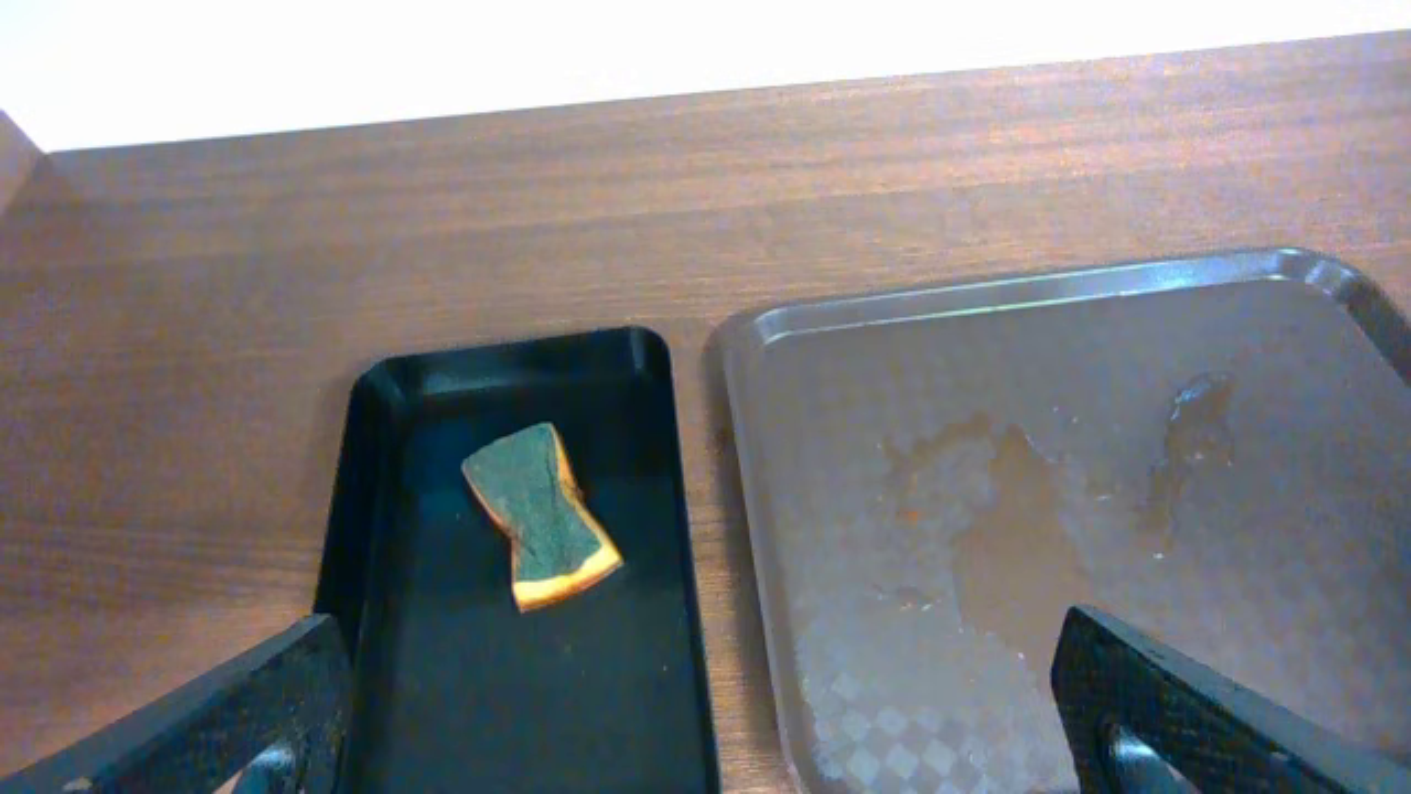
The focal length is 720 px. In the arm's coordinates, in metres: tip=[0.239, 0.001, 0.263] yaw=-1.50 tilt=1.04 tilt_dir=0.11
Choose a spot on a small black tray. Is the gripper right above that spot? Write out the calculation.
Small black tray: at (442, 640)
Where the gripper would land: below the image
Error right in the image ≈ -0.152 m
Error up in the image ≈ 0.073 m
Image right, in the arm's axes = (cos(yaw), sin(yaw)) = (cos(-1.50), sin(-1.50)) = (0.071, -0.997)
Image up, in the arm's axes = (-sin(yaw), cos(yaw)) = (0.997, 0.071)
Move = error right * image right + error up * image up = -0.152 * (0.071, -0.997) + 0.073 * (0.997, 0.071) = (0.062, 0.157) m
Target = tip + move = (0.239, 0.001) + (0.062, 0.157) = (0.301, 0.158) m
Distance to move = sqrt(0.062^2 + 0.157^2) = 0.169 m
Lined up (within 0.02 m)? 0.169 >= 0.02, so no
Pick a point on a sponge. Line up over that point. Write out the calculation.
Sponge: at (541, 514)
Where the gripper would land: below the image
Error right in the image ≈ -0.102 m
Error up in the image ≈ 0.131 m
Image right, in the arm's axes = (cos(yaw), sin(yaw)) = (cos(-1.50), sin(-1.50)) = (0.071, -0.997)
Image up, in the arm's axes = (-sin(yaw), cos(yaw)) = (0.997, 0.071)
Move = error right * image right + error up * image up = -0.102 * (0.071, -0.997) + 0.131 * (0.997, 0.071) = (0.123, 0.111) m
Target = tip + move = (0.239, 0.001) + (0.123, 0.111) = (0.362, 0.112) m
Distance to move = sqrt(0.123^2 + 0.111^2) = 0.166 m
Already lined up (within 0.02 m)? 0.166 >= 0.02, so no
